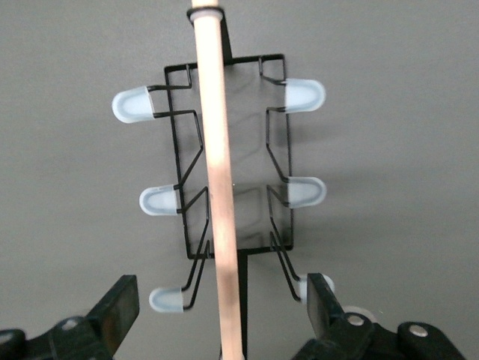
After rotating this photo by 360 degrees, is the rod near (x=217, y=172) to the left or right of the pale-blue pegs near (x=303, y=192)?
left

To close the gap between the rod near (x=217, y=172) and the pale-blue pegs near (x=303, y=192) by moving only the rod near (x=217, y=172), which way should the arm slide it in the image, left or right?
right

